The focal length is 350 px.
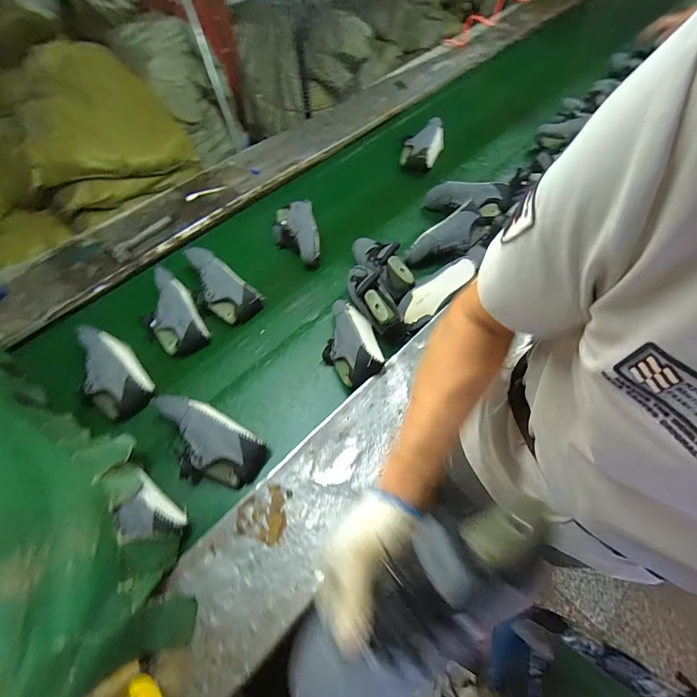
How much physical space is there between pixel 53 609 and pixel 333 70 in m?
2.637

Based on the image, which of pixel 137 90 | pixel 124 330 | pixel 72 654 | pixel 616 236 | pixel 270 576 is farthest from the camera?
pixel 137 90

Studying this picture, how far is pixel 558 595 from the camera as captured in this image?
1.219 metres

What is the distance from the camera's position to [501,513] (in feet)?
1.065

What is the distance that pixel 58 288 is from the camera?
3.510ft

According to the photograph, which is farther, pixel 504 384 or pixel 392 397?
pixel 392 397

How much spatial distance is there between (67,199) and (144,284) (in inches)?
40.19

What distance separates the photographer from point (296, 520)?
712 mm

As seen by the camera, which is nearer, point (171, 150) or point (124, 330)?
point (124, 330)

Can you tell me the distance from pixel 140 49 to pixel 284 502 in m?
2.320

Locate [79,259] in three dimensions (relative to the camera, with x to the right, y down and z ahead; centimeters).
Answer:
(-80.5, -26.6, 104.8)

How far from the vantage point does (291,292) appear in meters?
1.051

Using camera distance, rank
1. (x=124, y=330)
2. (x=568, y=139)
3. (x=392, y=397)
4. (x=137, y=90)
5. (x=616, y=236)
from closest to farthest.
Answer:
(x=616, y=236)
(x=392, y=397)
(x=124, y=330)
(x=568, y=139)
(x=137, y=90)

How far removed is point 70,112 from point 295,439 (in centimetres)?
180.1

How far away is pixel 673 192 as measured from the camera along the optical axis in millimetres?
146

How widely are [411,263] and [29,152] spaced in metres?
1.647

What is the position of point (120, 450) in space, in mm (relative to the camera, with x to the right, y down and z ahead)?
(-475, 213, 731)

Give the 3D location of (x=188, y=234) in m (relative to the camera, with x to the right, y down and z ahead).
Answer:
(-0.512, -0.366, 1.119)

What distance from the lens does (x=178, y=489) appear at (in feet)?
2.592

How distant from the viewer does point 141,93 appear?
160.1 centimetres

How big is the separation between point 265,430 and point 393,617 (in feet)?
2.022

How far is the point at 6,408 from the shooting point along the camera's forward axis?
739mm
